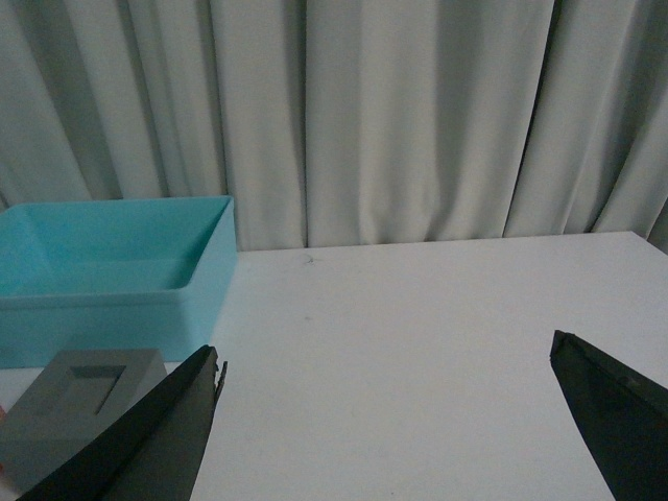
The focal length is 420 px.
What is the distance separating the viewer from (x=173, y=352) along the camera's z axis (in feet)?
1.488

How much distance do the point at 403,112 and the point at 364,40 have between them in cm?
11.0

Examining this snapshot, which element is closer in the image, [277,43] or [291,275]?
[277,43]

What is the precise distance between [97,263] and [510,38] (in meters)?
0.656

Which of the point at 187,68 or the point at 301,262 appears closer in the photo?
the point at 187,68

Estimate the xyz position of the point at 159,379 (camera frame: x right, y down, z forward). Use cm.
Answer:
(-15.6, 11.0, 36.7)

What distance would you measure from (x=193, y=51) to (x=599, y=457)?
1.803 ft

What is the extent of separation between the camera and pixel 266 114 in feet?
1.810

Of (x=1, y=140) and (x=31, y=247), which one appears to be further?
(x=31, y=247)

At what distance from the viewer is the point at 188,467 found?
84mm

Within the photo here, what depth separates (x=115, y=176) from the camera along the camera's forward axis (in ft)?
1.971

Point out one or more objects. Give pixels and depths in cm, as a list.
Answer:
- rectangular-hole cube (85, 411): 32.0 cm

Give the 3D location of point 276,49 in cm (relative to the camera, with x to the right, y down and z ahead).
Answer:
(-7.2, -25.5, 51.1)

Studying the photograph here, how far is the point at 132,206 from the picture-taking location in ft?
1.916

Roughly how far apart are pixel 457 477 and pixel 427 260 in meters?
0.348

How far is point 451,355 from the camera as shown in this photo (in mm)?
463

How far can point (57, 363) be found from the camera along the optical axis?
35.7cm

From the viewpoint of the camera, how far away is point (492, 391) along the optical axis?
41.8 cm
